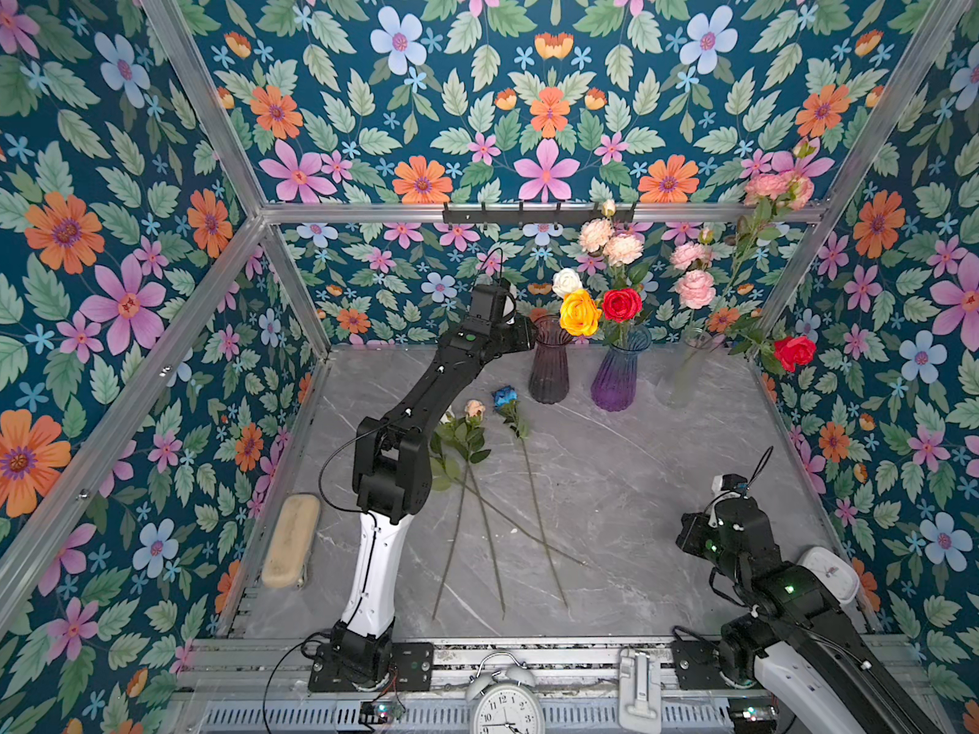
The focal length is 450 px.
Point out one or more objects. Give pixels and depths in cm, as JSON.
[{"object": "purple glass vase", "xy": [615, 383], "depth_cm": 102.0}, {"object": "pink carnation flower stem", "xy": [696, 284], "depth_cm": 87.4}, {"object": "large red rose stem", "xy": [622, 305], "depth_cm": 69.4}, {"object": "clear ribbed glass vase", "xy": [687, 372], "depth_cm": 102.7}, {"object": "white rosebud flower stem", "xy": [565, 280], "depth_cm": 74.4}, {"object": "orange rose flower stem", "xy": [580, 314], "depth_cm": 70.0}]
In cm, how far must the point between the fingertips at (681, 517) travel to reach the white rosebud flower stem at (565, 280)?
48.1
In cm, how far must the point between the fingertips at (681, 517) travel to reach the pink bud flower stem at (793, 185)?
66.7
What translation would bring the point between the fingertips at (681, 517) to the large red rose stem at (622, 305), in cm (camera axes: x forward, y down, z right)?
-13.2, -36.7, -14.1
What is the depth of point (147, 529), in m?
0.696
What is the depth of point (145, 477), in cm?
69.1
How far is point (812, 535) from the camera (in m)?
0.903
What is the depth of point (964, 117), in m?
0.676
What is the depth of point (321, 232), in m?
0.993
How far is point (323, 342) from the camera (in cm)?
122.6
